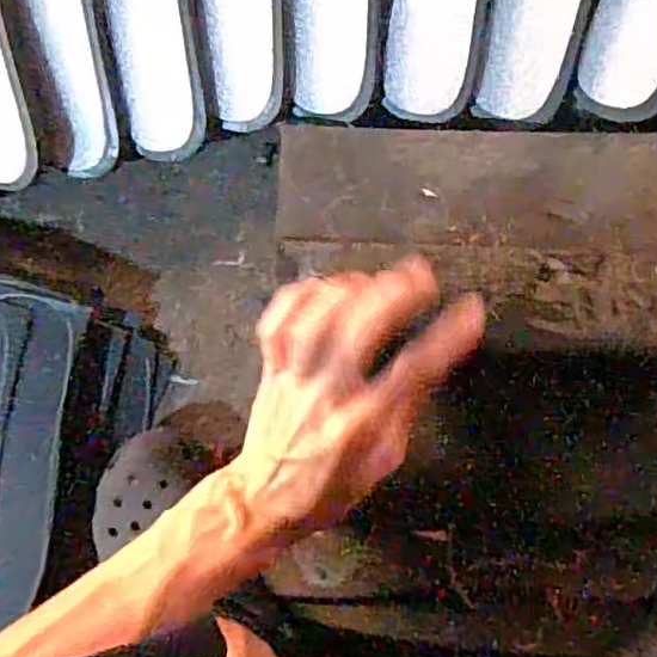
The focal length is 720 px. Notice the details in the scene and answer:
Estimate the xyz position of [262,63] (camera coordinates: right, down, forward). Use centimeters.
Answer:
(-4.4, -17.9, 47.5)

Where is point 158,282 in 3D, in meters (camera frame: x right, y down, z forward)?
(-0.125, -0.036, 0.539)

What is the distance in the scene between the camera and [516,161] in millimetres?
464

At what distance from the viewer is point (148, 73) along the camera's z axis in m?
0.486

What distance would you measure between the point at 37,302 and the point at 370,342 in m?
0.277

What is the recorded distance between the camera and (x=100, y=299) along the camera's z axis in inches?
20.95

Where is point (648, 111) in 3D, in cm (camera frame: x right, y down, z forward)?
(20.8, -14.2, 44.6)

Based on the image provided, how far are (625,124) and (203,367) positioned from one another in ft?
1.118

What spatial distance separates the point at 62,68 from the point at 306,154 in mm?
175

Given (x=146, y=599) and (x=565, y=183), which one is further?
(x=565, y=183)

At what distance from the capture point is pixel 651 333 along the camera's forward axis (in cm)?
44.7

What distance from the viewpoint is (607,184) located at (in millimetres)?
453

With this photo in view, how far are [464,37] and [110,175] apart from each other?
0.859 ft

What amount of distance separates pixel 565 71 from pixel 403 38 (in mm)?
108

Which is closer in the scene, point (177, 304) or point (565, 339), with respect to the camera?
point (565, 339)

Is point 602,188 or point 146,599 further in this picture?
point 602,188

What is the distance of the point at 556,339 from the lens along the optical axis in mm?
466

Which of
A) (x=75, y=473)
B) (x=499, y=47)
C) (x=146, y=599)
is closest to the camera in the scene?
(x=146, y=599)

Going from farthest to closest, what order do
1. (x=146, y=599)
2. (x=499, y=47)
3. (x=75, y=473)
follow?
(x=75, y=473) → (x=499, y=47) → (x=146, y=599)

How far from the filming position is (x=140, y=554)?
39.5cm

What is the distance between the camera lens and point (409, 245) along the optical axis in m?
0.470

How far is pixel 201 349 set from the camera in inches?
21.33

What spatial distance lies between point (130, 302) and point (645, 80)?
38.8cm
